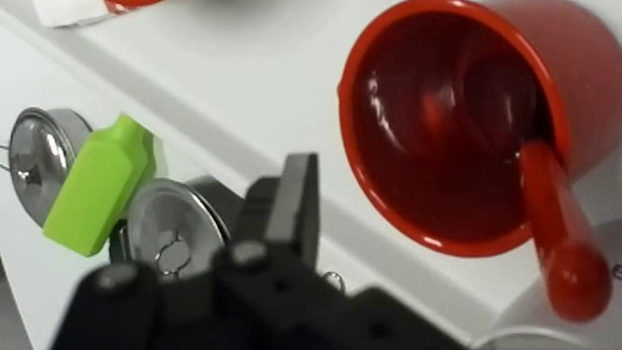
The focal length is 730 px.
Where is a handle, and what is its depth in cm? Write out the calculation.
Position in the image: (571, 262)
Opposite edges: (533, 238), (587, 223)
Size in the image = sqrt((587 - 533)^2 + (238 - 223)^2) = 56 px
Physical size: about 1.2 cm
Distance from the camera = focal length * physical size / size in the image = 730 * 1.2 / 56 = 15.6 cm
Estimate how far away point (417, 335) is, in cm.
9.1
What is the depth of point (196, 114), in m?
0.449
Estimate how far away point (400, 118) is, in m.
0.294
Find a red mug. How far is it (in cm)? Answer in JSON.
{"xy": [483, 83], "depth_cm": 30.3}
